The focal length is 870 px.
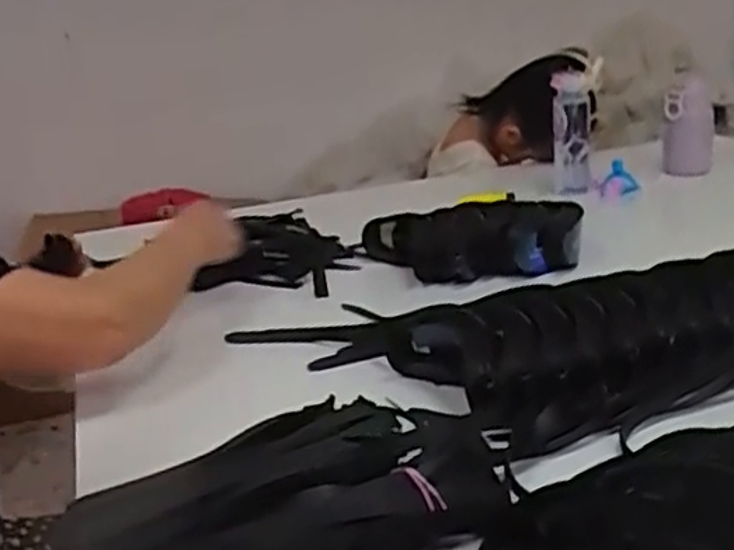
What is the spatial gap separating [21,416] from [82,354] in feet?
5.89

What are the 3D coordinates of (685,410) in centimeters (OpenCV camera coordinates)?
(24.7, 10.5, 66.0)

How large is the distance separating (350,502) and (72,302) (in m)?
0.36

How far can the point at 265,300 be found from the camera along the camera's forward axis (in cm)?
106.5

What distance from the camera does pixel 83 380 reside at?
825 millimetres

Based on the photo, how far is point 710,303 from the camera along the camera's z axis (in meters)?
0.67

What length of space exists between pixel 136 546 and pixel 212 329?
40.3cm

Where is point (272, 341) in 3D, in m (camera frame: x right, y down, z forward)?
(-0.097, 0.069, 0.905)

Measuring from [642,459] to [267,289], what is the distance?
0.65 meters

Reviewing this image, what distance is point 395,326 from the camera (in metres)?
0.85

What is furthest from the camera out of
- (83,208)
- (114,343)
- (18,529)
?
(83,208)

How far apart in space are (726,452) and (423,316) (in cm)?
35.7

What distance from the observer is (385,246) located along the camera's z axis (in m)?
1.10

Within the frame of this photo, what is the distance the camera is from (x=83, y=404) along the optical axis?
83.5 centimetres

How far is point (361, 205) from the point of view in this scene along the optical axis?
1.56 m

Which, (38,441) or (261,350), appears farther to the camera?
(38,441)

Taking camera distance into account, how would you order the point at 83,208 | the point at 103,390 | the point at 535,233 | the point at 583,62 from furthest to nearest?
1. the point at 83,208
2. the point at 583,62
3. the point at 535,233
4. the point at 103,390

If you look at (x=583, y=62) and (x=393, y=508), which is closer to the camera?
(x=393, y=508)

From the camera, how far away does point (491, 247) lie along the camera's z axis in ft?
3.29

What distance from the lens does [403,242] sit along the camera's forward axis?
3.495 feet

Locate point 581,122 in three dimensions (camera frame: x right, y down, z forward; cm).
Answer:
(29.8, -21.2, 119.1)

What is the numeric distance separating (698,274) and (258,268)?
60.0 cm

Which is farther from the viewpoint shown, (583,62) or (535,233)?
(583,62)
